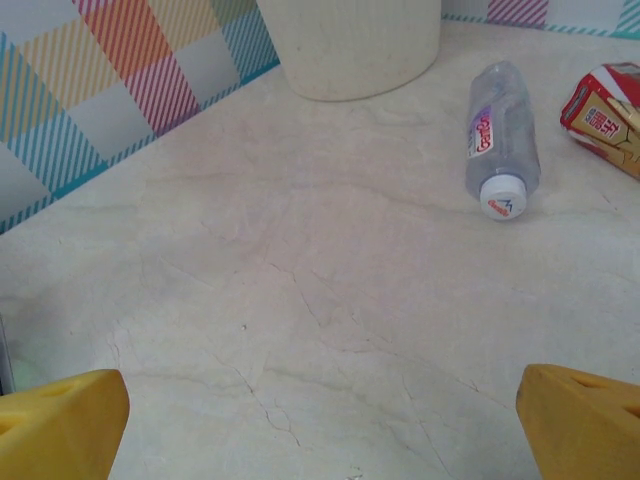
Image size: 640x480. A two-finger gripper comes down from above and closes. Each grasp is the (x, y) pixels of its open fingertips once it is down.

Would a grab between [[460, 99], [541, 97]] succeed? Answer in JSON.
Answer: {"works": false, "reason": "off_balance"}

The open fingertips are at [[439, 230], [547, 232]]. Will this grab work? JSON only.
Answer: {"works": false, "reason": "misses"}

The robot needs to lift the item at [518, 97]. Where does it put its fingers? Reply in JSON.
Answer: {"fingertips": [[454, 142], [545, 137]]}

